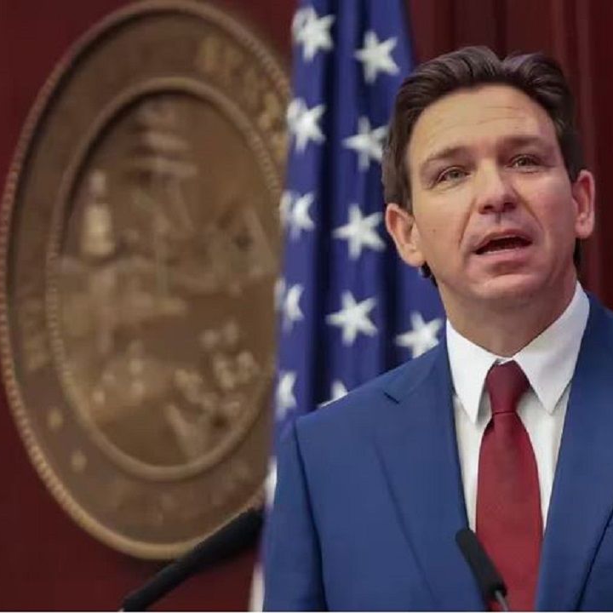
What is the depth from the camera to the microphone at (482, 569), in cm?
368.4
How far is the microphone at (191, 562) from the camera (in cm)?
389.9
